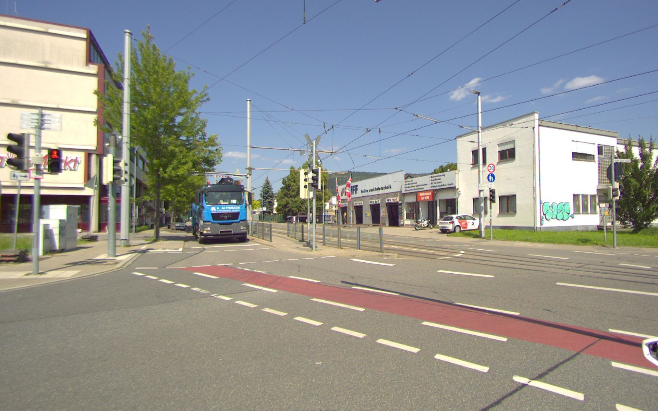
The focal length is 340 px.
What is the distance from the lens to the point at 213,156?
65.4 feet

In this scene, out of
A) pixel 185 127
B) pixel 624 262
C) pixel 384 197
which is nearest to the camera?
pixel 624 262

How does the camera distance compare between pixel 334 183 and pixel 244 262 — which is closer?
pixel 244 262

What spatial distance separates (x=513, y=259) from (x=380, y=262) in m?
4.52

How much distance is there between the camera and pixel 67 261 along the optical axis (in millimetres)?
9122

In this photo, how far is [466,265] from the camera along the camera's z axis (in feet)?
31.1

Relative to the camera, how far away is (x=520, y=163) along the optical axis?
26.5m

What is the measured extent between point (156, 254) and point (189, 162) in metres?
7.90

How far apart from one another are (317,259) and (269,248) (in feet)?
12.3

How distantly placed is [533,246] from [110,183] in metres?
17.9

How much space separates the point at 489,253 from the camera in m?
12.6

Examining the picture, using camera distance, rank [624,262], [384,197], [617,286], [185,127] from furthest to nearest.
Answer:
[384,197] > [185,127] > [624,262] > [617,286]

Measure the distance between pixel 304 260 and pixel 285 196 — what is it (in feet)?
214

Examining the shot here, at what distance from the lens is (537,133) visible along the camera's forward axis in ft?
85.9

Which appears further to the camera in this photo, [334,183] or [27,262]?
[334,183]

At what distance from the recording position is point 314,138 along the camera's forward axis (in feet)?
46.3

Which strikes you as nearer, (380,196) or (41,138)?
(41,138)

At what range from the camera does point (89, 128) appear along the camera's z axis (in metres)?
32.0

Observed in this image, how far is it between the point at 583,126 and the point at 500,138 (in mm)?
6803

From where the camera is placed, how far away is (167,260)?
10331mm

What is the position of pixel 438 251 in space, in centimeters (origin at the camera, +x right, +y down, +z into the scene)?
(422, 164, 1326)

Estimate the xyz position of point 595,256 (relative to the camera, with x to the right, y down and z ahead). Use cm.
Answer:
(934, 164, 1192)

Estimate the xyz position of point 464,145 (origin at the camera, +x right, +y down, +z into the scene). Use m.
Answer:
(12.65, -5.67, 32.02)
